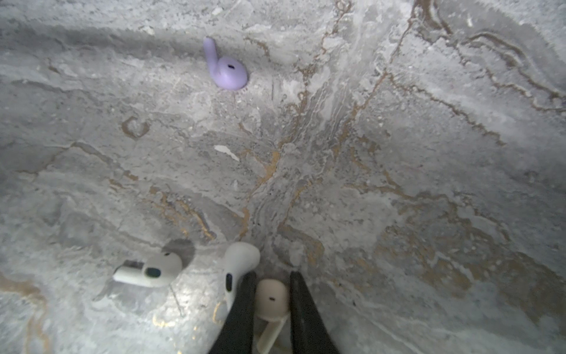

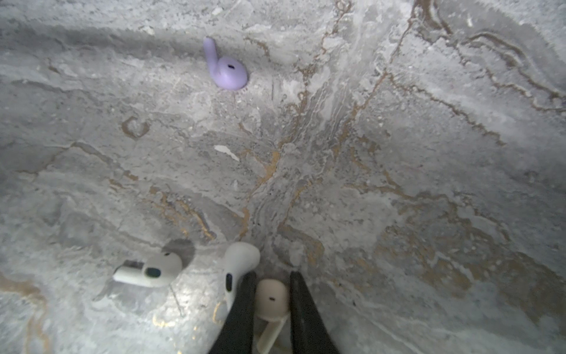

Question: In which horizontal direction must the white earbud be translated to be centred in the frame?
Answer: right

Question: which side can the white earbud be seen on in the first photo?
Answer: left

